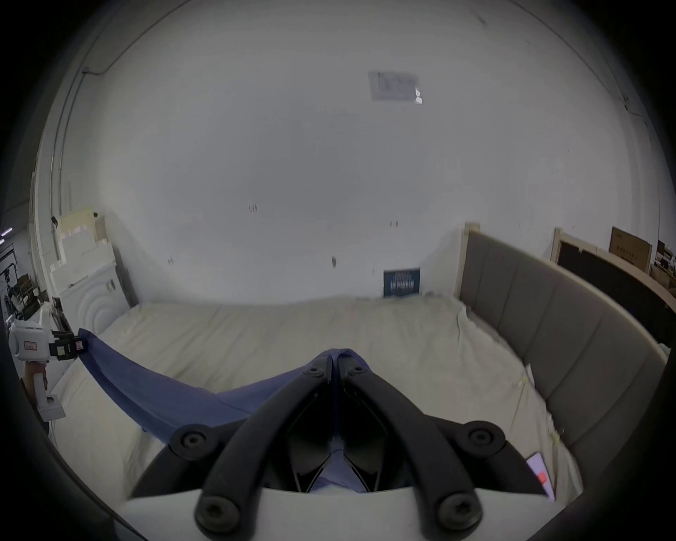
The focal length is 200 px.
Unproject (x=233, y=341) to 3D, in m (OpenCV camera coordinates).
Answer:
(-0.388, 0.260, 0.651)

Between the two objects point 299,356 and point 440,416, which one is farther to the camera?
point 299,356

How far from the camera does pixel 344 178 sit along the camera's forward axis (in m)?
0.75

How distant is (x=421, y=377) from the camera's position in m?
0.44

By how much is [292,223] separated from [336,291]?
1.205ft

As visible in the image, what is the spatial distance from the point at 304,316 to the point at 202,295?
2.228 feet

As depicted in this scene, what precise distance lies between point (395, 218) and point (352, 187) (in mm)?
222

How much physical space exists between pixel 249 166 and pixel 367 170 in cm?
50.6

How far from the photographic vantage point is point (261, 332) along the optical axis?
70.2cm

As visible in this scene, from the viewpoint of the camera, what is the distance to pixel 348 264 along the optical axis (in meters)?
0.88

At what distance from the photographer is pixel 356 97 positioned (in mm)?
616

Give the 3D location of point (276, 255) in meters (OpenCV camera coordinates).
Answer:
(-0.280, -0.069, 0.878)

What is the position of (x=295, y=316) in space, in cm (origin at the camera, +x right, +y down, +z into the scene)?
(-17.6, 18.7, 79.9)

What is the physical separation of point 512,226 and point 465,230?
365 mm

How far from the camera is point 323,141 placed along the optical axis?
2.285 feet

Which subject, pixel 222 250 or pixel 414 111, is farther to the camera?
pixel 222 250

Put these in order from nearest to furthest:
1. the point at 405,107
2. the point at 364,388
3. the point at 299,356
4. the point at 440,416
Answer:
the point at 364,388, the point at 440,416, the point at 299,356, the point at 405,107

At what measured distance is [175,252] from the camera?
2.934ft

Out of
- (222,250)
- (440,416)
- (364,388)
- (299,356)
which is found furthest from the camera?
(222,250)

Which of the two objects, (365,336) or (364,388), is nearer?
(364,388)

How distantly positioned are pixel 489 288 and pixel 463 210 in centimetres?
39.2

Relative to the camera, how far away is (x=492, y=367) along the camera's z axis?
15.59 inches

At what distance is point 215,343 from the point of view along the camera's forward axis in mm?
628
